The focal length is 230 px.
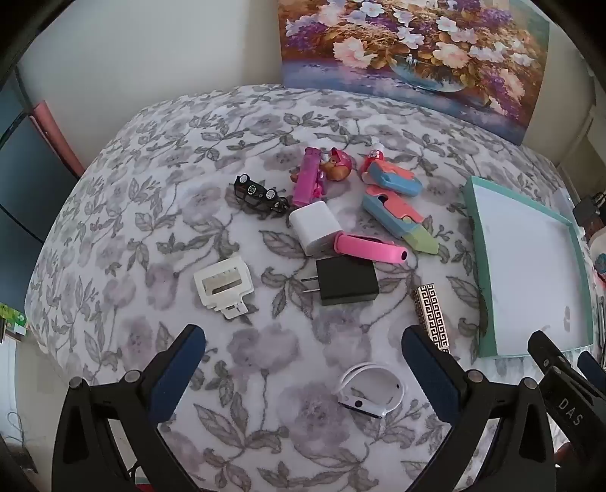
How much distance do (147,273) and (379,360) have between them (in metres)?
0.28

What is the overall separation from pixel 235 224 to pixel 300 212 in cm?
8.2

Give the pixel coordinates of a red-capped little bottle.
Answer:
(372, 156)

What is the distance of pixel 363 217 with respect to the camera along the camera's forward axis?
25.4 centimetres

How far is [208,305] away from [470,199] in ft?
1.09

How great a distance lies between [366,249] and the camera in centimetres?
19.0

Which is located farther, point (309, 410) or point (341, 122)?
point (341, 122)

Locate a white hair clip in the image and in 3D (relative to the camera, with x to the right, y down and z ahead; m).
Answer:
(224, 288), at (-0.073, 0.026, 0.208)

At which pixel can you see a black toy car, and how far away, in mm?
(260,194), 242 mm

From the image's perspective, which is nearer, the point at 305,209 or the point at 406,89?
the point at 305,209

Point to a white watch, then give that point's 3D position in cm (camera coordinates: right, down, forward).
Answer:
(368, 389), at (5.9, 11.5, 17.8)

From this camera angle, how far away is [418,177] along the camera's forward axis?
0.907 feet

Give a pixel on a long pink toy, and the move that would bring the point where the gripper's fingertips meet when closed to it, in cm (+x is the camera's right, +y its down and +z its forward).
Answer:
(308, 177), offset (0.7, -12.5, 11.2)

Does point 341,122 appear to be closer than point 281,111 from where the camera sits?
Yes

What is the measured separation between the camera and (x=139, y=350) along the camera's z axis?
0.656 feet

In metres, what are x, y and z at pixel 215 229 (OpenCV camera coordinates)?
(-0.101, -0.036, 0.259)

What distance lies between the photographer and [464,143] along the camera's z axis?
0.31 m

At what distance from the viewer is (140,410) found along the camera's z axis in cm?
4.6

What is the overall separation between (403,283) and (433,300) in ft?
0.12

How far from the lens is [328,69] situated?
361mm

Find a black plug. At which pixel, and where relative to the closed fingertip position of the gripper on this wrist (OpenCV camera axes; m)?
(345, 281), offset (0.038, -0.017, 0.066)

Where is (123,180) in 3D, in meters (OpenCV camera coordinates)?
(-0.342, -0.152, 0.330)

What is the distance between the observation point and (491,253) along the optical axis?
21.9 cm
